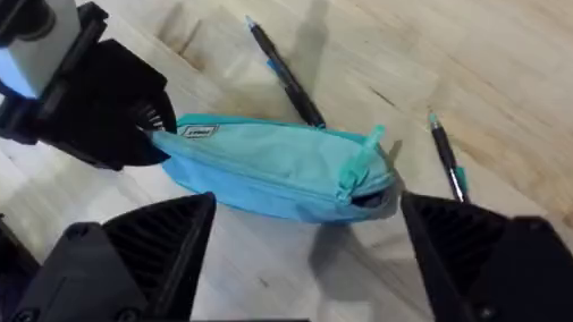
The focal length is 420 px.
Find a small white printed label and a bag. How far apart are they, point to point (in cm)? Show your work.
Small white printed label: at (205, 132), depth ≈ 38.4 cm
Bag: at (294, 171), depth ≈ 31.6 cm
Difference in the image plane ≈ 9.1 cm
Depth difference = 38.4 − 31.6 = 6.8 cm
Total distance = √(difference in the image plane² + depth difference²) = √(9.1² + 6.8²) = 11.4 cm
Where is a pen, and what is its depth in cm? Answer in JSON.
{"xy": [306, 109], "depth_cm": 40.1}
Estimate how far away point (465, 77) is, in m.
0.372
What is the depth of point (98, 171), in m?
0.469
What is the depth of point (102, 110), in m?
0.301
